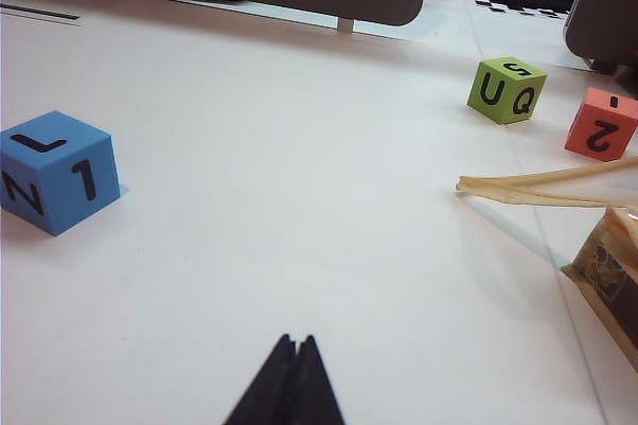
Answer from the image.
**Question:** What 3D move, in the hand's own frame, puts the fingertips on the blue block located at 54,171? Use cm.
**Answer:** Left by 16 cm, then down by 7 cm, then forward by 17 cm.

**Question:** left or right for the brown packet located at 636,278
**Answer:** Right.

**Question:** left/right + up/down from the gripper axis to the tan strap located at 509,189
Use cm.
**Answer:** Right by 14 cm, then down by 14 cm.

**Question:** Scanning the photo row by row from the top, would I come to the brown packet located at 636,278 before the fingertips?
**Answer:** Yes.

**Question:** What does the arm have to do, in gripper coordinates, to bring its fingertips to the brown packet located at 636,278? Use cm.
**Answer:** Right by 17 cm, then down by 11 cm, then forward by 14 cm.

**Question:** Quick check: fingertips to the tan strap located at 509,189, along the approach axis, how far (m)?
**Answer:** 0.26 m.

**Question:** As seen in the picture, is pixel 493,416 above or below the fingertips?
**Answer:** Below.

